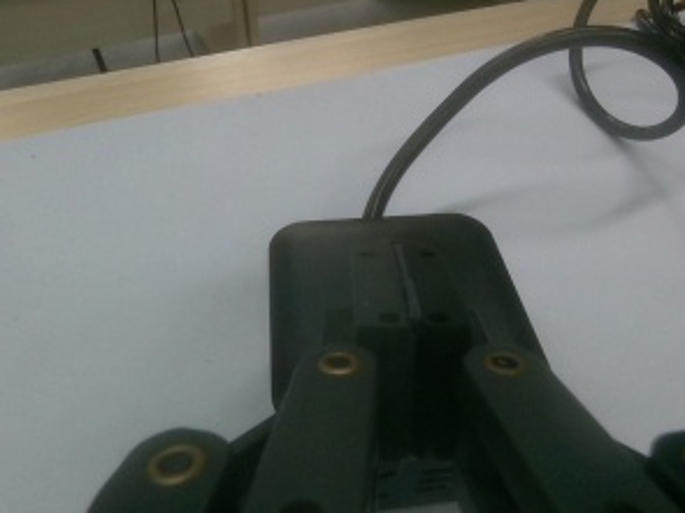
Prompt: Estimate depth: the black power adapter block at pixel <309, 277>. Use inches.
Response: 3.9 inches

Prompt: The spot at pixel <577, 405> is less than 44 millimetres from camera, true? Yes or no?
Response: No

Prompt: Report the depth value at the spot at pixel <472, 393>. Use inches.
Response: 2.8 inches

